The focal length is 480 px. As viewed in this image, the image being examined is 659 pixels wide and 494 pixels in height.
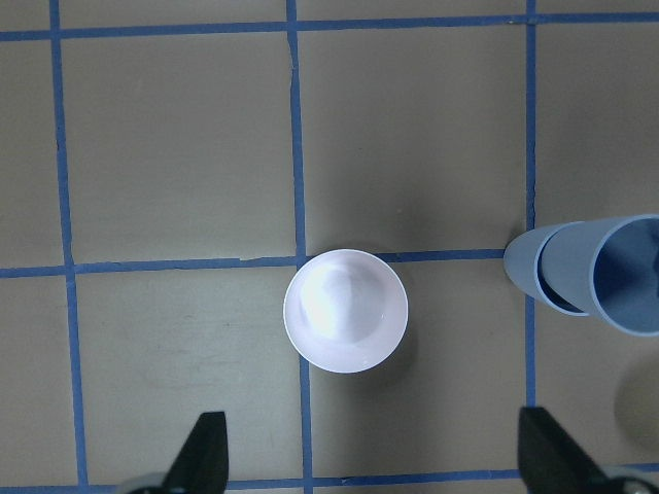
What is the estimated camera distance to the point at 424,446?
0.500 m

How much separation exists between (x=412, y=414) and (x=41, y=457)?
38.4 cm

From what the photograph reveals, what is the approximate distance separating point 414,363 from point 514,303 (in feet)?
0.390

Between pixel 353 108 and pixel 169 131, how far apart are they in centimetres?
18.2

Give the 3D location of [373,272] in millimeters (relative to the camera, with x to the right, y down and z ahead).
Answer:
(34, 25, 466)

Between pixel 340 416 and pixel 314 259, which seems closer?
pixel 314 259

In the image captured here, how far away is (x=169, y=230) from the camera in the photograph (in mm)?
479

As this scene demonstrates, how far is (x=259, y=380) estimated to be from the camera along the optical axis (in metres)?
0.490

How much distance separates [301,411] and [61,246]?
0.291 meters

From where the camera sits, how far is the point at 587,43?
0.470m

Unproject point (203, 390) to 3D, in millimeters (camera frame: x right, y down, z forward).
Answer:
(-137, 147, 490)

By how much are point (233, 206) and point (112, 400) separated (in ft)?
0.767

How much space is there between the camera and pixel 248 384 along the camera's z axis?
1.610 ft

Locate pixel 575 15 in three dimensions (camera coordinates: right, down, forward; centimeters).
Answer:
(23.1, -22.5, 46.9)

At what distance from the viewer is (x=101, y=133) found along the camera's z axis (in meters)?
0.470

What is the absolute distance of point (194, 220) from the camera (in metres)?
0.479

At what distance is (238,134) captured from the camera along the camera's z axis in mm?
473

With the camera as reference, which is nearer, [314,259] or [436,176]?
[314,259]

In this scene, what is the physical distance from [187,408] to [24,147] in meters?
0.304

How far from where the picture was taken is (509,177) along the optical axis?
480mm
